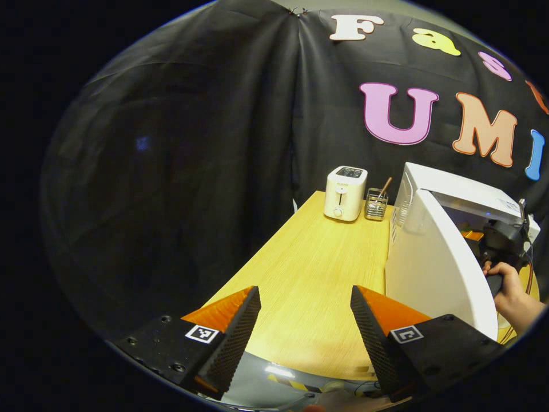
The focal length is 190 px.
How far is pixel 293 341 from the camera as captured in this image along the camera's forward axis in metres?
0.242

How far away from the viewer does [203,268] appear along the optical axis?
559 millimetres

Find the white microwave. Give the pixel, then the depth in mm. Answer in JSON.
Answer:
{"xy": [459, 191], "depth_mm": 241}

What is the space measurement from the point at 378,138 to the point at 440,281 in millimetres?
710

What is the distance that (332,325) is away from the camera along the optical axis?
0.266 metres

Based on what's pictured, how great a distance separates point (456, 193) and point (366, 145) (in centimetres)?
52.1

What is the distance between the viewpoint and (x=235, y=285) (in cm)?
37.3

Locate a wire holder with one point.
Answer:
[376, 203]

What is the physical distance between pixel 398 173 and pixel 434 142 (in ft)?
0.768

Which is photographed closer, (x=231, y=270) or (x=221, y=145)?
(x=221, y=145)

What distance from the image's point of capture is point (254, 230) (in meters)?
0.805

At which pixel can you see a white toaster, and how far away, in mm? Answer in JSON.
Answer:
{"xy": [345, 193], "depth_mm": 560}

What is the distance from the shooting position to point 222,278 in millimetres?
634

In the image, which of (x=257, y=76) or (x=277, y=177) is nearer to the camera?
(x=257, y=76)

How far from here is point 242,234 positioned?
68.8 cm

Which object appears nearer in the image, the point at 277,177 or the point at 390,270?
the point at 390,270

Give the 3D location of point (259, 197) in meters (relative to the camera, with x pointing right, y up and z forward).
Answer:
(-0.064, 0.043, 0.784)

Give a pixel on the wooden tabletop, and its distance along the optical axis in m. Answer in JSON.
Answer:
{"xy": [313, 269], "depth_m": 0.415}

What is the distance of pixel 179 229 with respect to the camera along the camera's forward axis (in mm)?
465

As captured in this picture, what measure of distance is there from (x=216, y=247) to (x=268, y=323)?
1.201ft

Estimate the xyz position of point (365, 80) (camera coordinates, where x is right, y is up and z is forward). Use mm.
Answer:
(356, 627, 538)
